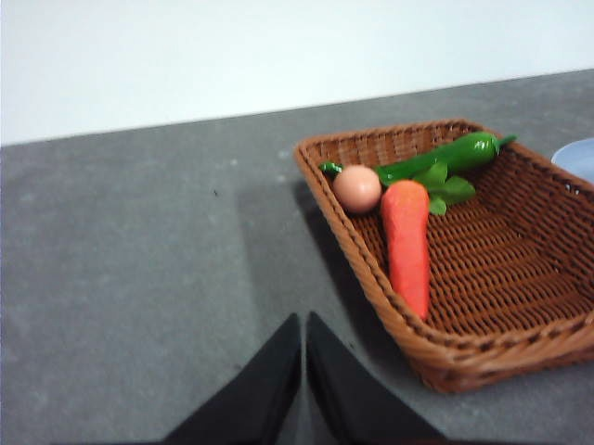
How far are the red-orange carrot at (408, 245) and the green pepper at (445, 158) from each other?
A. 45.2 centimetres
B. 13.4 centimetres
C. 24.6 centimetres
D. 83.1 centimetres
B
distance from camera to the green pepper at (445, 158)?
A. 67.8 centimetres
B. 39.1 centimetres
B
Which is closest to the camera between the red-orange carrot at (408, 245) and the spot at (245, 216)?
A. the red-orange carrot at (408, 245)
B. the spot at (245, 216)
A
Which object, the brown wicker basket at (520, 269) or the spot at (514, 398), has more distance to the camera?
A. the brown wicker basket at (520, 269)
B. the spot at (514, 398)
A
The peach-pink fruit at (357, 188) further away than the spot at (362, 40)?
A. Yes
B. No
B
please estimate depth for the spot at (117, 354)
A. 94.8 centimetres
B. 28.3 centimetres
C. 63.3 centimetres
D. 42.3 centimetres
B
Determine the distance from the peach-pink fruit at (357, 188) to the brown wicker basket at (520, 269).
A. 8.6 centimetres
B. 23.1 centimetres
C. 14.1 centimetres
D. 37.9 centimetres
C
